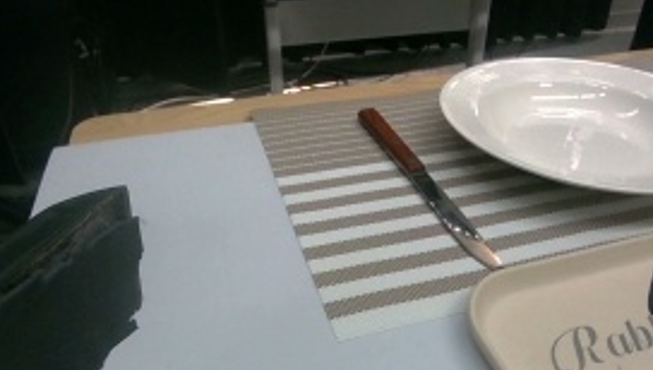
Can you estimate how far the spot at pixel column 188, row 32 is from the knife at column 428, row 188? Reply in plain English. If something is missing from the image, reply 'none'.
The knife at column 428, row 188 and the spot at pixel column 188, row 32 sit about 1.56 metres from each other.
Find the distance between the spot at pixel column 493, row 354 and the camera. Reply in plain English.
The camera is separated from the spot at pixel column 493, row 354 by 0.22 metres.
